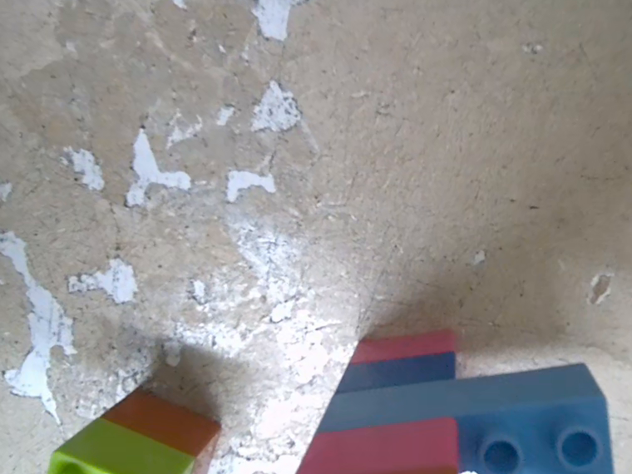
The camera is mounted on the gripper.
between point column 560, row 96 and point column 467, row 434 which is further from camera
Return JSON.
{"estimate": "point column 560, row 96"}
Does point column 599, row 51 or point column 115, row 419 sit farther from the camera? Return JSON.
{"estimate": "point column 115, row 419"}
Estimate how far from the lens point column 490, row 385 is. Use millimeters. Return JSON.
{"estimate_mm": 123}
